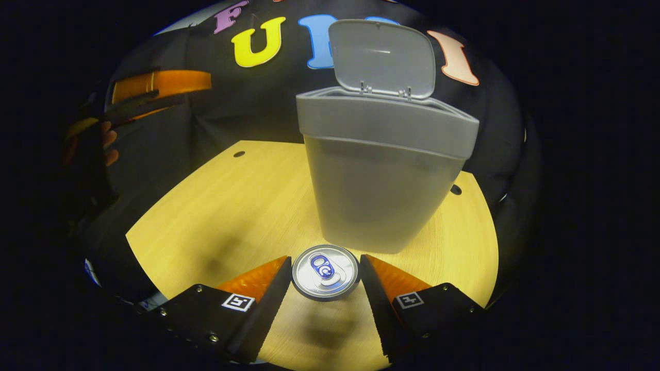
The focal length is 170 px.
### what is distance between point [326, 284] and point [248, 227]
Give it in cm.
27.8

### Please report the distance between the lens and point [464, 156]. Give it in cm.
10.8

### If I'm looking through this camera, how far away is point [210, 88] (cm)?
47.3

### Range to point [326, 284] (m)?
0.114

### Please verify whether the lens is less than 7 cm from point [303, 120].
No.

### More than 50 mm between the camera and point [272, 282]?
Yes.

